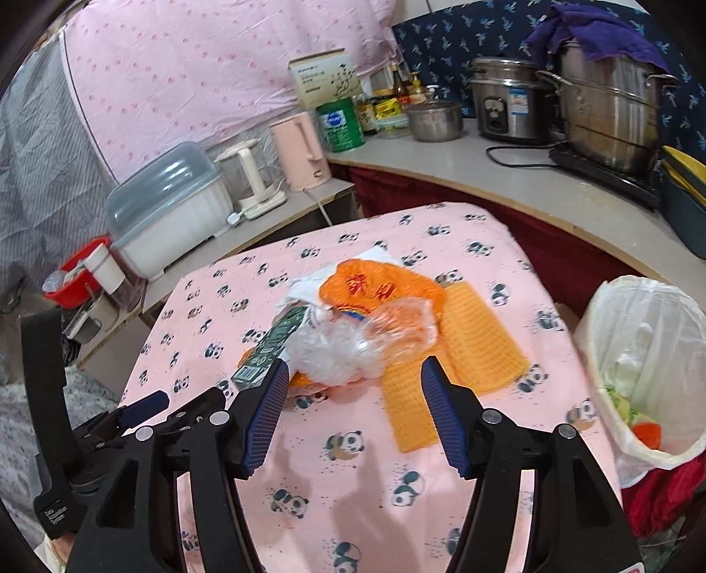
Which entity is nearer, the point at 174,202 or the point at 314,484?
the point at 314,484

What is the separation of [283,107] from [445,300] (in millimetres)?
959

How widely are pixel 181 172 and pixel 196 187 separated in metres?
0.101

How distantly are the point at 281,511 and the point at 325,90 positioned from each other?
3.293 ft

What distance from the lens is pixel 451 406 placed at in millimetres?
83

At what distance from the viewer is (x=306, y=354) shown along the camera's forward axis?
0.223 meters

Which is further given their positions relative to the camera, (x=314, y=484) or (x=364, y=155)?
(x=364, y=155)

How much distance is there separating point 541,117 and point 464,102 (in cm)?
52.5

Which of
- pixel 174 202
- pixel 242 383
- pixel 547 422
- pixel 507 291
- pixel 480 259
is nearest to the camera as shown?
pixel 547 422

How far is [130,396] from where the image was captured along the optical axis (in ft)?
1.106

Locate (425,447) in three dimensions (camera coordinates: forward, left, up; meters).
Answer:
(0.201, -0.060, -0.128)

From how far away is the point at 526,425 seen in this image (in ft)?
0.592

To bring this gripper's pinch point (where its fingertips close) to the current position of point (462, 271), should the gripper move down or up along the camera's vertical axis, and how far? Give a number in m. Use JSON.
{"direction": "up", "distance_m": 0.069}

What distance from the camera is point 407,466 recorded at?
19.4 cm

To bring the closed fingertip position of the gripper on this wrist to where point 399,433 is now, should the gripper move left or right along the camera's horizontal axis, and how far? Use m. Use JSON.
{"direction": "right", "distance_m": 0.038}

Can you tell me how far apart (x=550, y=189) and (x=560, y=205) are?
0.065 metres

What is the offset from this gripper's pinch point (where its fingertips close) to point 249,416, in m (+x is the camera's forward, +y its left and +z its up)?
(-0.052, 0.035, -0.002)

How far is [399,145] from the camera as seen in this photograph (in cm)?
74.5

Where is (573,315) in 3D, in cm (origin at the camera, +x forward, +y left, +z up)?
(47.7, -49.9, -4.4)

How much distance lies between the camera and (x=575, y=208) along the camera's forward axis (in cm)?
32.6

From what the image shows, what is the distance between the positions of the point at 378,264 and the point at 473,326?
13.2 centimetres

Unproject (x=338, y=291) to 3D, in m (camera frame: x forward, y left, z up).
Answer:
(0.303, 0.018, 0.006)

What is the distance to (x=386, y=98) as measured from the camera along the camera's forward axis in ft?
2.839

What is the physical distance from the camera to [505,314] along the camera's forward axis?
10.59 inches

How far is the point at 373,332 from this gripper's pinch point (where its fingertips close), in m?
0.110

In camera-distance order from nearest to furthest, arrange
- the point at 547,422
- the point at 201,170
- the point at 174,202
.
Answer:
1. the point at 547,422
2. the point at 174,202
3. the point at 201,170
